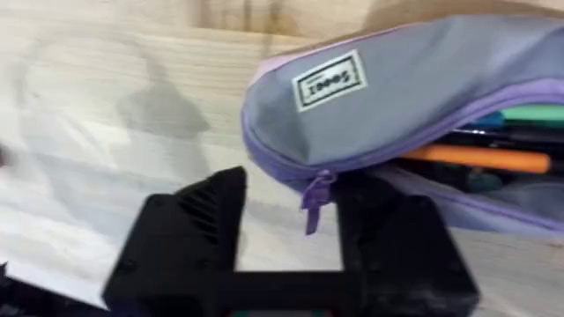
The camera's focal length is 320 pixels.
> What's the spatial distance between point column 266, row 21 and point column 58, row 217 (m)? Round it.
around 0.34 meters
> distance from camera to point column 200, row 63 (m)? Round it.
around 0.24 meters
> What's the z-distance of point column 257, row 105 from the camera (m)? Round it.
around 0.20 meters
> Compare point column 266, row 21 with point column 58, row 217: which one is closer to the camera?
point column 266, row 21
> Which is closer: point column 190, row 145, point column 60, row 237?
point column 190, row 145
> Give me the range from the camera to point column 88, row 275. Measure in m. Round it.
around 0.41 meters
